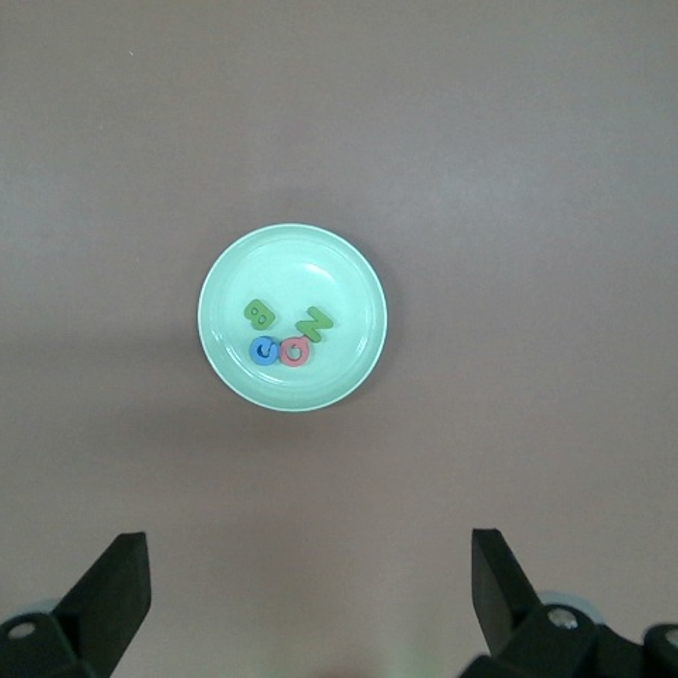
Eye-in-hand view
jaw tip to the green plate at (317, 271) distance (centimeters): 44.0
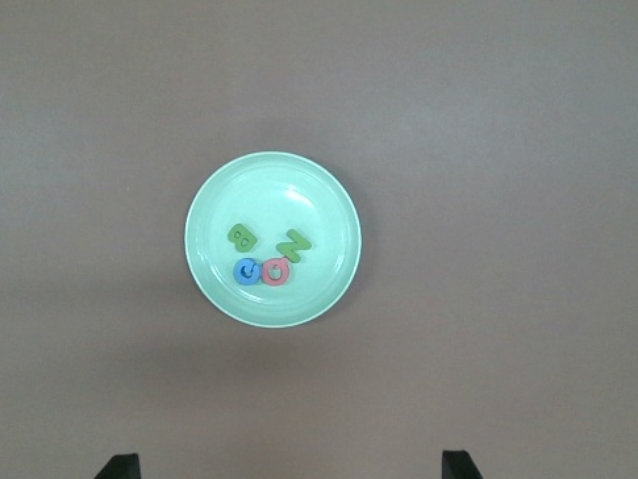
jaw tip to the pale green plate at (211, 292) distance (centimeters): 44.0
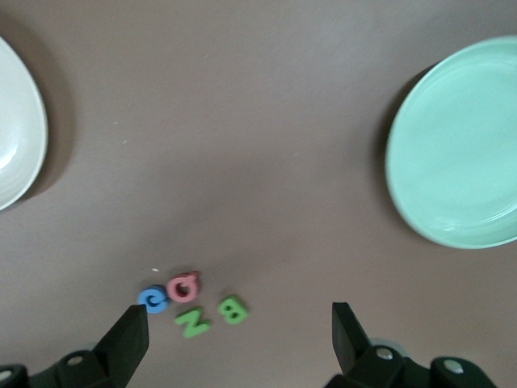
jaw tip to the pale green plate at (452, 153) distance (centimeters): 27.4
